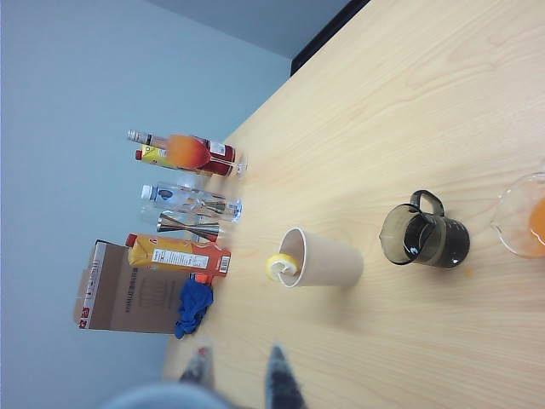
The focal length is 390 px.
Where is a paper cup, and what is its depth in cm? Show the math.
Location: (328, 262)
Edges: (294, 257), (362, 257)
Size in the image = 362 - 294 = 68 px
Physical size ≈ 9.0 cm
Depth = focal length × physical size / size in the image = 390 × 9.0 / 68 = 51.6 cm
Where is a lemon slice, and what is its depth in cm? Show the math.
Location: (281, 263)
Edges: (265, 272), (296, 260)
Size in the image = √((296 - 265)² + (272 - 260)²) = 33 px
Physical size ≈ 4.3 cm
Depth = focal length × physical size / size in the image = 390 × 4.3 / 33 = 50.8 cm
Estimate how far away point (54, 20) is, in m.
1.963
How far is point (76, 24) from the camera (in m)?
2.017
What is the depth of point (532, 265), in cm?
31.7
